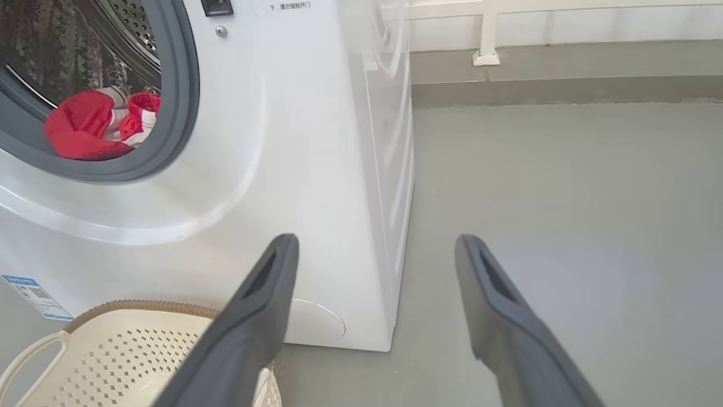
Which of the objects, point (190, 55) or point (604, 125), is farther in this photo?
point (604, 125)

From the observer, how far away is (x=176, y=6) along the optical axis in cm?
27.2

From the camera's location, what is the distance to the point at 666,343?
48.3 cm

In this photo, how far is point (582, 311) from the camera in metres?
0.532

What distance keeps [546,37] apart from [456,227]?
0.671 metres

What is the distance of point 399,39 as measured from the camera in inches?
19.19

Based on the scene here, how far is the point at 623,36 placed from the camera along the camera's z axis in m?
0.988

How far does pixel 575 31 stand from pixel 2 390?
1272mm

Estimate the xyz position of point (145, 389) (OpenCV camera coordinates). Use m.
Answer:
(-0.282, 0.243, 0.522)

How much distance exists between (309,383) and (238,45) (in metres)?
0.407

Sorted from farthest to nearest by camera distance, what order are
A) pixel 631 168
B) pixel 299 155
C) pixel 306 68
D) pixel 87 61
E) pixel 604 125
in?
1. pixel 604 125
2. pixel 631 168
3. pixel 87 61
4. pixel 299 155
5. pixel 306 68

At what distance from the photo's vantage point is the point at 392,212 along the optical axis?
1.556ft

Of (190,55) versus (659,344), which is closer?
(190,55)

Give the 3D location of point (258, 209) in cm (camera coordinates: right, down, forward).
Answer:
(-9.6, 0.5, 36.5)

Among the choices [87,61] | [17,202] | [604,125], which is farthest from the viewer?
[604,125]

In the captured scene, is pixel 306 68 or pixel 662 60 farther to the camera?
pixel 662 60

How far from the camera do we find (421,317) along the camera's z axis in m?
0.555

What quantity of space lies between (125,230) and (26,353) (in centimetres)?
16.6

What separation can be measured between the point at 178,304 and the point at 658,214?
72.8 cm

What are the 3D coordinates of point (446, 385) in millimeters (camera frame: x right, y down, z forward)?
(100, 217, 483)

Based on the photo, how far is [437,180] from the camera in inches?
30.44

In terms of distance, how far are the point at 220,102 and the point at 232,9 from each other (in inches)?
3.12

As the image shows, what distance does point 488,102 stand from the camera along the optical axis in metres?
0.956
